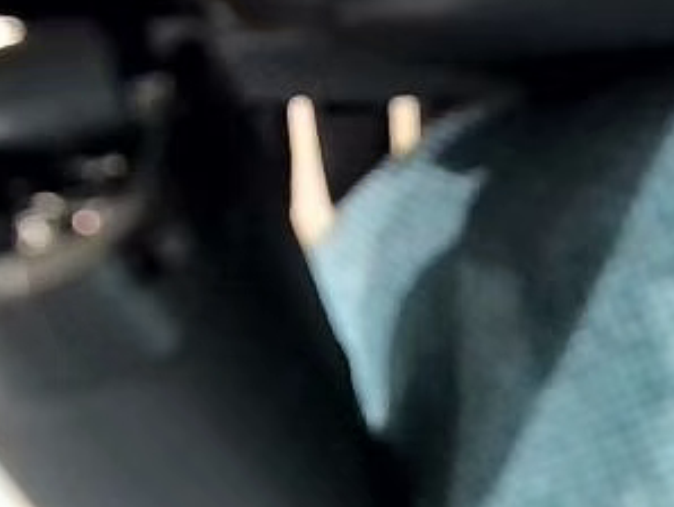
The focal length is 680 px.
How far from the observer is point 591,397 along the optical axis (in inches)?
2.99

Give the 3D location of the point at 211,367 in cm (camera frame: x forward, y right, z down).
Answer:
(6.8, -1.2, 1.1)

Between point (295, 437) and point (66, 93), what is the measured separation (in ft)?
0.13

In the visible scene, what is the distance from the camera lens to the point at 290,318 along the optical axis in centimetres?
7.2

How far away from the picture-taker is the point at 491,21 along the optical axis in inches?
2.41

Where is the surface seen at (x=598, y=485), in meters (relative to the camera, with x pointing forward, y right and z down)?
(0.076, 0.030, 0.027)

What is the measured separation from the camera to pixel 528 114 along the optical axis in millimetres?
78

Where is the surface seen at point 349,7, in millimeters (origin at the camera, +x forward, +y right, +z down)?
(60, 1, -22)

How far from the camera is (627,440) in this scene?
0.07 metres

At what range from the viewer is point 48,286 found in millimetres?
60

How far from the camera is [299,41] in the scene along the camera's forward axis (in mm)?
64

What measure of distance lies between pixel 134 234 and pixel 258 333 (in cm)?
1.6

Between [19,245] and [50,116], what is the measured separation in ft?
0.04

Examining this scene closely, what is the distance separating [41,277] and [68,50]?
0.02m

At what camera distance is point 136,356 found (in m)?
0.06

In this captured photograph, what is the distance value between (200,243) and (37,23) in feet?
0.07

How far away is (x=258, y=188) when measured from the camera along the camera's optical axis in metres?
0.07
